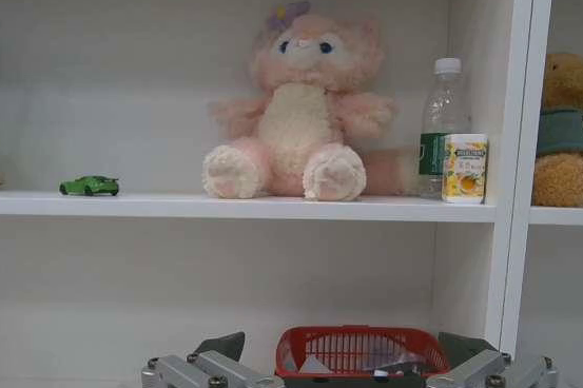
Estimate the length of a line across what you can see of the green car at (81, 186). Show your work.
Real size ≈ 7.8 cm
Endpoints: (59, 186), (118, 186)
Apparent size = 118 − 59 = 59 px
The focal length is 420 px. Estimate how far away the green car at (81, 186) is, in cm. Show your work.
Depth = focal length × real size ÷ apparent size = 420 × 7.8 ÷ 59 = 55.5 cm
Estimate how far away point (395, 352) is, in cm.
72.2
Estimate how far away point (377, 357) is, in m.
0.719
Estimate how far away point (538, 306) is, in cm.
73.1
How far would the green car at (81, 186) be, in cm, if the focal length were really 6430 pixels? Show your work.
Depth = focal length × real size ÷ apparent size = 6430 × 7.8 ÷ 59 = 850.1 cm
